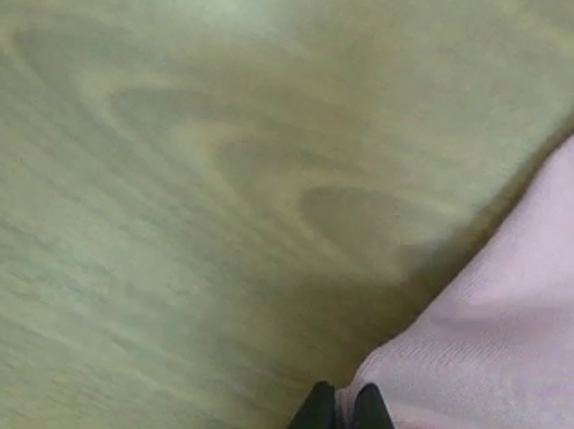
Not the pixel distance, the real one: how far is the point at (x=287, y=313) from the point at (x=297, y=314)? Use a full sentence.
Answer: The segment joining the point at (x=287, y=313) and the point at (x=297, y=314) has a length of 2 mm.
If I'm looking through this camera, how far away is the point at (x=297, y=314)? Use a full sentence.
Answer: The camera's distance to the point at (x=297, y=314) comes out to 169 mm.
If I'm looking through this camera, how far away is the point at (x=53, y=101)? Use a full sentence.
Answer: The z-distance from the camera to the point at (x=53, y=101) is 161 mm.
